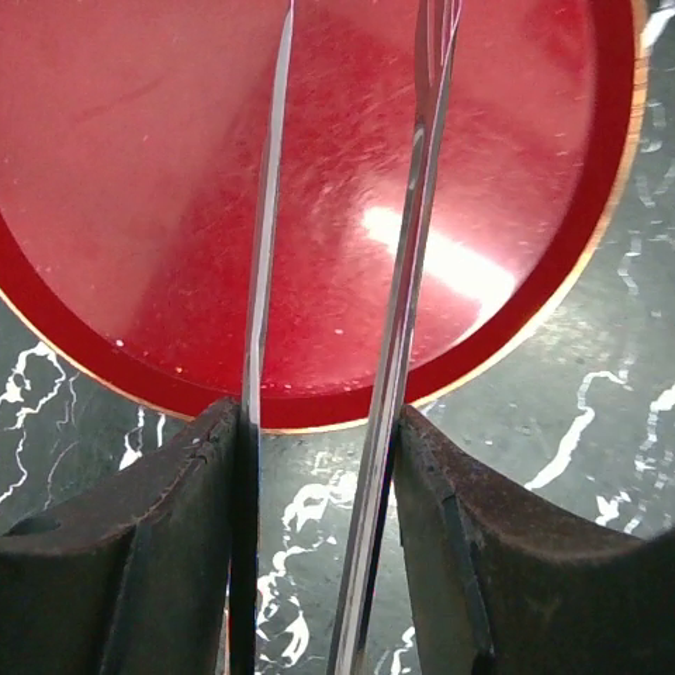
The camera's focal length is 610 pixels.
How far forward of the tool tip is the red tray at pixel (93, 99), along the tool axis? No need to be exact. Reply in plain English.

Approx. 18 cm.

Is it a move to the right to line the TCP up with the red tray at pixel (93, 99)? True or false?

false

